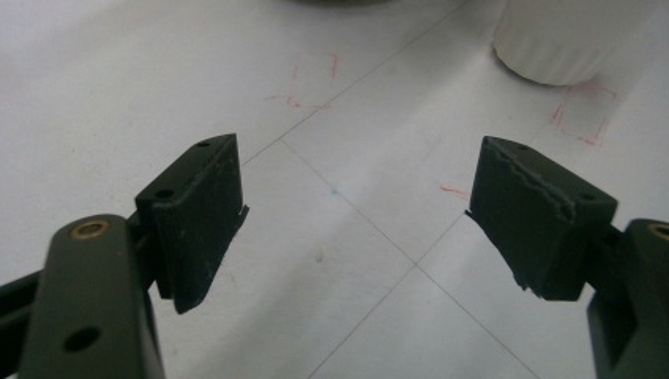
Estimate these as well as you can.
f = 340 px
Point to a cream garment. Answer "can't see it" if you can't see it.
can't see it
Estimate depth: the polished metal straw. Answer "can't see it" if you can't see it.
can't see it
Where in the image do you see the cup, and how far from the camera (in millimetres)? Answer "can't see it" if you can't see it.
(562,40), 167 mm
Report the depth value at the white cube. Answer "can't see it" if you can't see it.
can't see it
